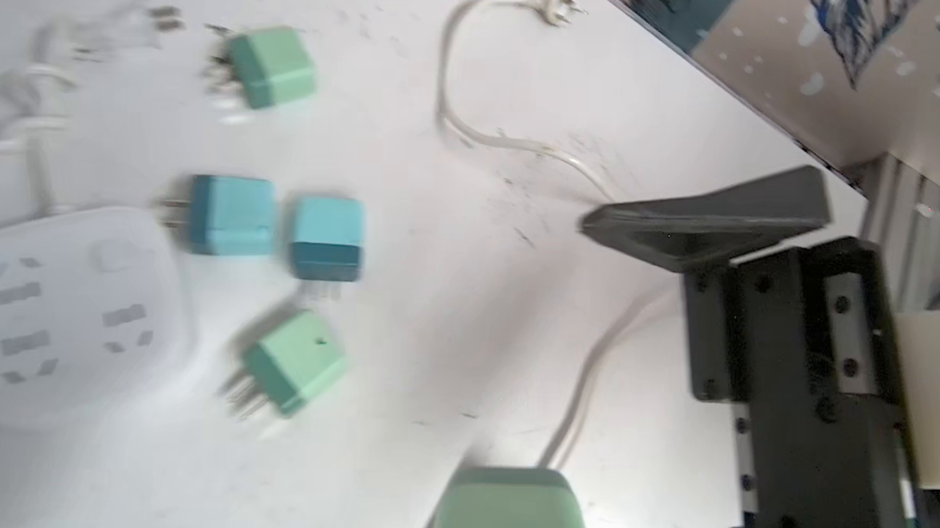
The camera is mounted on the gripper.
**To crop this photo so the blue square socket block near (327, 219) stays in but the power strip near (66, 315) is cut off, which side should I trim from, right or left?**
left

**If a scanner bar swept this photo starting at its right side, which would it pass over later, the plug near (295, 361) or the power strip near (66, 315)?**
the power strip

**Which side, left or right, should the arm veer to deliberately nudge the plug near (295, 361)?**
left

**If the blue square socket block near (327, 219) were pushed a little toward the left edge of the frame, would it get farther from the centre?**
yes

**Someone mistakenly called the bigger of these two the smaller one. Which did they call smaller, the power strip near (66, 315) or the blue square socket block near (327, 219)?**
the power strip

